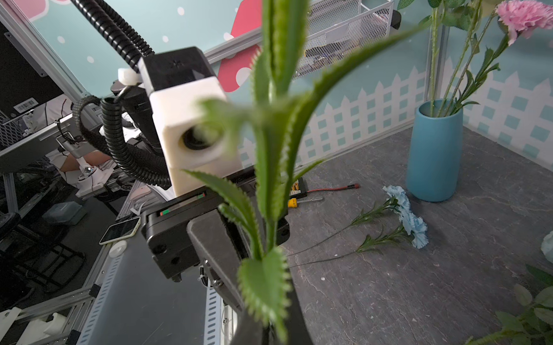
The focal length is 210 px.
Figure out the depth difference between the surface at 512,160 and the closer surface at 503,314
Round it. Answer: 8 inches
